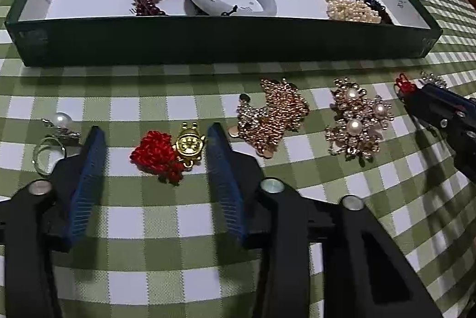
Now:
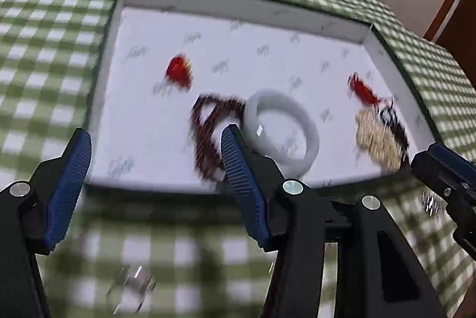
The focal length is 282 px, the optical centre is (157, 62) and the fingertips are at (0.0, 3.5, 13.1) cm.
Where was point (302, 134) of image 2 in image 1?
[258, 1]
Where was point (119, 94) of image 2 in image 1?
out of view
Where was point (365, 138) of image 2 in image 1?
[335, 8]
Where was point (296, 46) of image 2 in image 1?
out of view
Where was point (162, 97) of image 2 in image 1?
out of view
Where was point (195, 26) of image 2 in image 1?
out of view
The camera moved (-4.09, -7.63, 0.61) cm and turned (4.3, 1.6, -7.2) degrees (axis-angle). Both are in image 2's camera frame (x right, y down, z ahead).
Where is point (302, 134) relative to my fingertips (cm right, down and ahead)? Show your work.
Same point in image 1: (258, 1)
Lens distortion: too large to triangulate
Estimated depth ≈ 20.0 cm
Right of the camera ≈ 11.7 cm
Down from the camera ≈ 5.8 cm
From the fingertips = (right, down, depth) − fingertips = (11.7, 5.8, 20.0) − (0.0, 3.5, 13.1) = (11.7, 2.3, 6.9) cm
Between the fingers? no
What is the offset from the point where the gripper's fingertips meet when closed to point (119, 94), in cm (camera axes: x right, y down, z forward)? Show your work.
Same point in image 1: out of view, so can't triangulate
Estimated depth ≈ 20.8 cm
Right of the camera = (x − centre x) × depth ÷ focal length = (119 − 157) × 20.8 ÷ 282 = -2.8 cm
Down from the camera = (y − centre y) × depth ÷ focal length = (94 − 62) × 20.8 ÷ 282 = 2.4 cm
From the fingertips = (right, down, depth) − fingertips = (-2.8, 2.4, 20.8) − (0.0, 3.5, 13.1) = (-2.8, -1.1, 7.7) cm
Between the fingers? no
